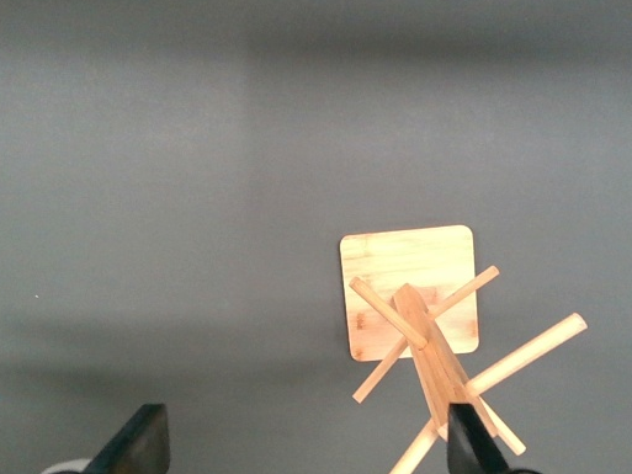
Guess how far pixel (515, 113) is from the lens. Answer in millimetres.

565 millimetres

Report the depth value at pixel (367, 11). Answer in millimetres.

567 millimetres

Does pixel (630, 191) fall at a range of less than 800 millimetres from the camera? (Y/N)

Y

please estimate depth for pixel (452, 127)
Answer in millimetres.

572 millimetres

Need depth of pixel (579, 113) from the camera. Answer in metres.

0.559 metres

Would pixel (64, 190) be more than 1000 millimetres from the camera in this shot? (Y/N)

N

